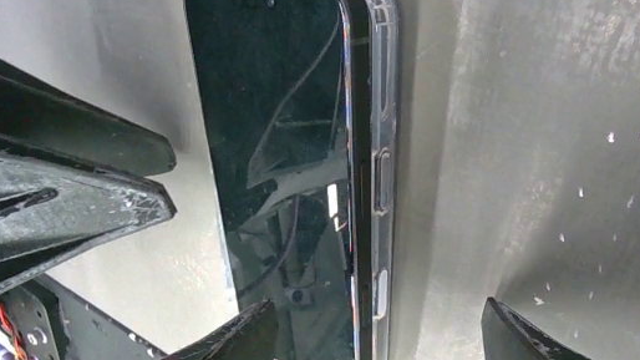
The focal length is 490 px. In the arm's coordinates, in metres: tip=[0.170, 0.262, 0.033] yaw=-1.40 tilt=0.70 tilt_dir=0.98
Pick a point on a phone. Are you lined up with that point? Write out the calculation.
Phone: at (294, 41)
Going straight down, the gripper lands at: (414, 282)
Offset right in the image ≈ -0.026 m
Offset up in the image ≈ 0.075 m
Image right, in the arm's axes = (cos(yaw), sin(yaw)) = (cos(-1.40), sin(-1.40)) = (0.170, -0.985)
Image up, in the arm's axes = (-sin(yaw), cos(yaw)) = (0.985, 0.170)
Move = offset right * image right + offset up * image up = -0.026 * (0.170, -0.985) + 0.075 * (0.985, 0.170) = (0.069, 0.038) m
Target = tip + move = (0.170, 0.262) + (0.069, 0.038) = (0.239, 0.300) m
Distance to move = sqrt(0.069^2 + 0.038^2) = 0.079 m
Lined up (within 0.02 m)? 0.079 >= 0.02, so no
